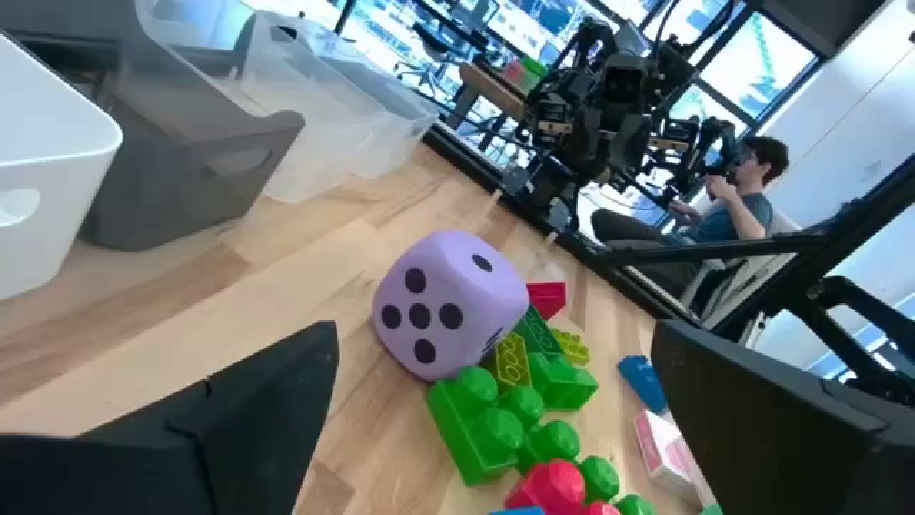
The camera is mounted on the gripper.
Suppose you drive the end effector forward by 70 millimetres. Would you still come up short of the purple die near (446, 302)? yes
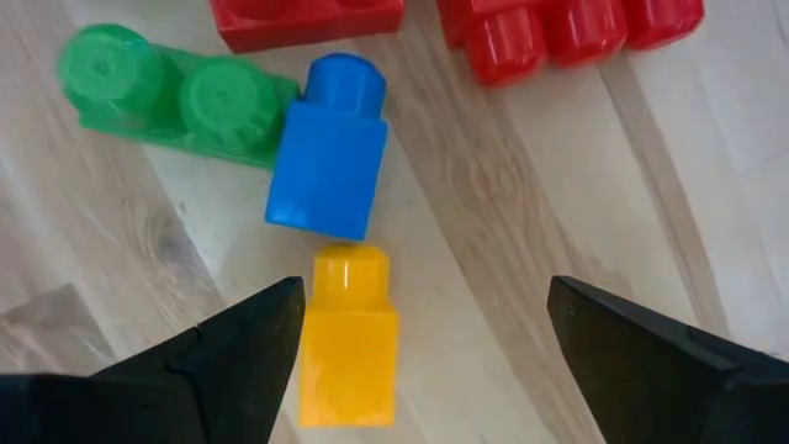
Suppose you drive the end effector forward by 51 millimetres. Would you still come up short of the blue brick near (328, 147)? no
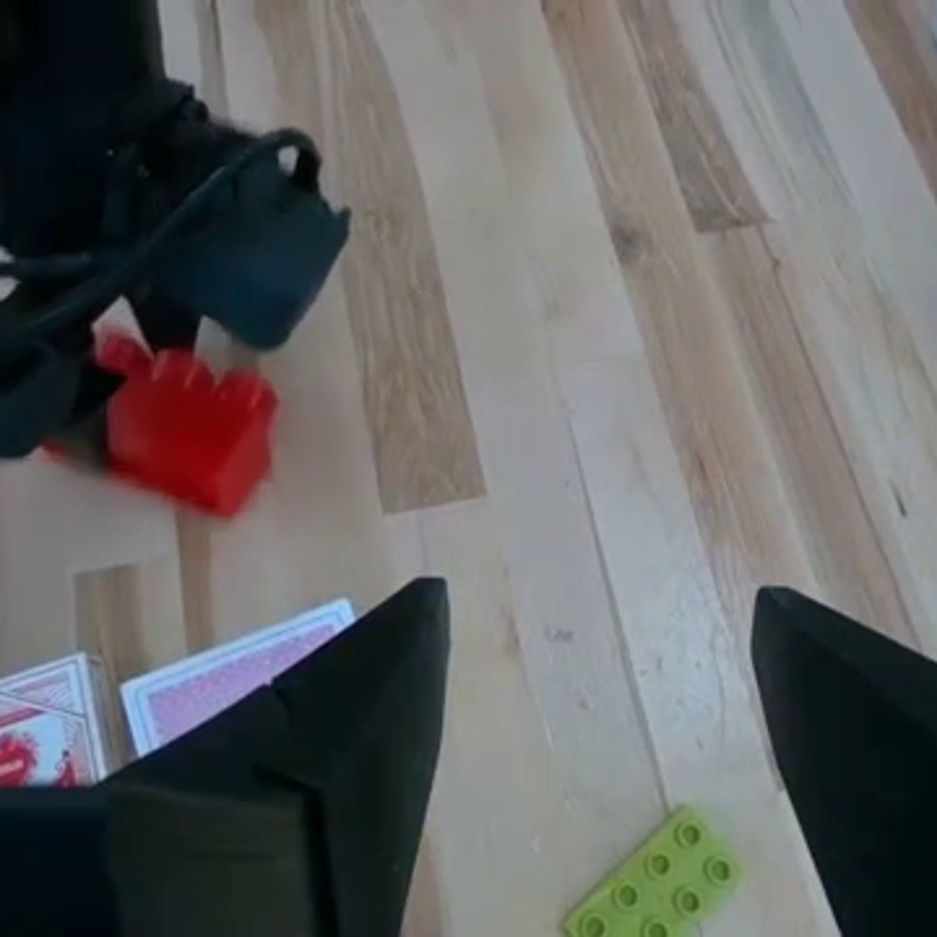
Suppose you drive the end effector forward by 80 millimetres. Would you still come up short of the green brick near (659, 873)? yes
